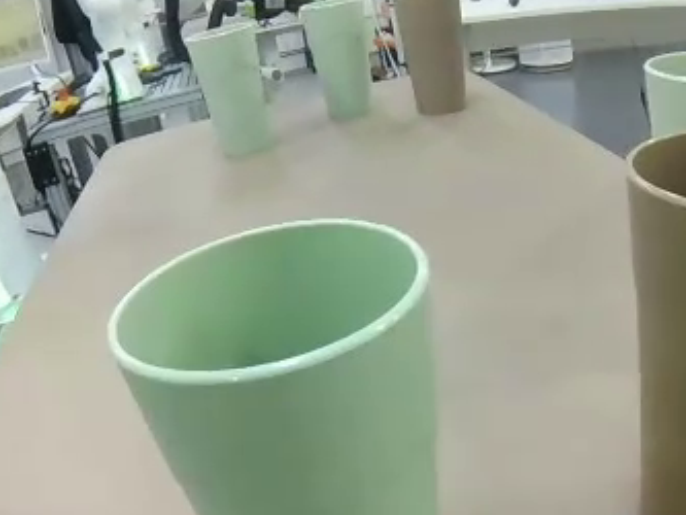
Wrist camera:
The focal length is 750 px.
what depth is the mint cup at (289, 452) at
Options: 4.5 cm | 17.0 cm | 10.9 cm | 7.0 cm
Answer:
17.0 cm
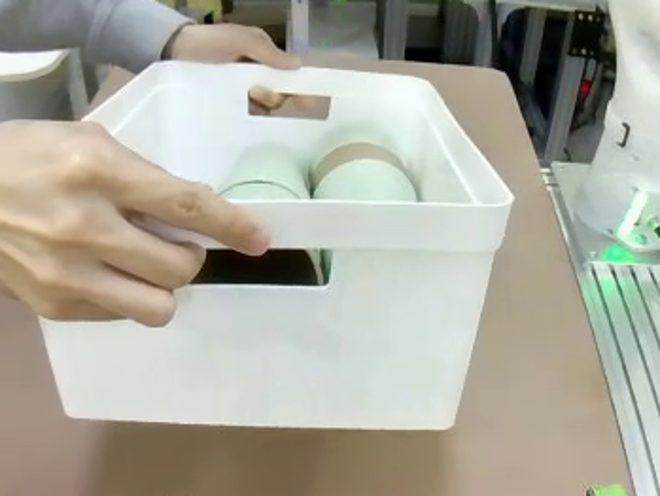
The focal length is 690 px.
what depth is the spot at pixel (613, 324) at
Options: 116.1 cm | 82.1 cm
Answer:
82.1 cm
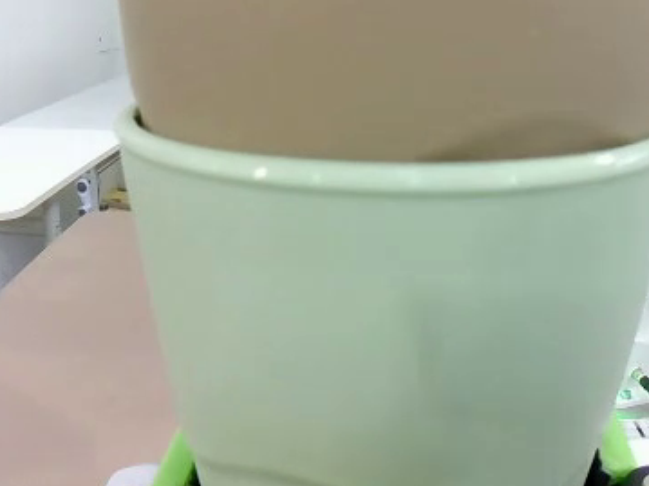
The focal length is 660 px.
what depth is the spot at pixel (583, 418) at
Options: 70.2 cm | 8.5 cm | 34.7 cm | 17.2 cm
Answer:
8.5 cm
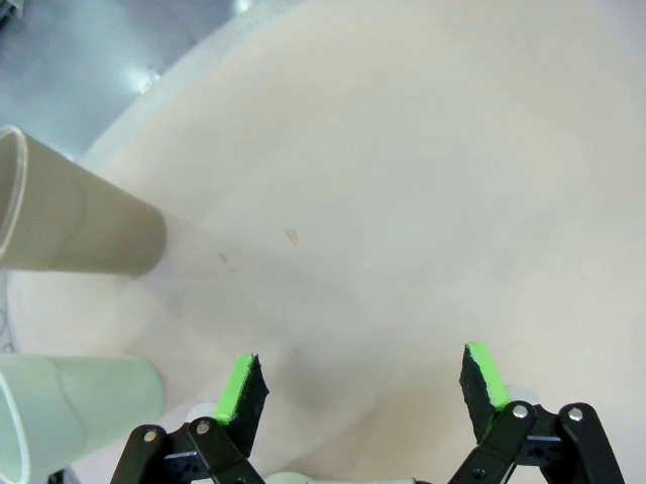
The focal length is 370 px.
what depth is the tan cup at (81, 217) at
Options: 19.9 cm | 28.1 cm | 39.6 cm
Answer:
19.9 cm
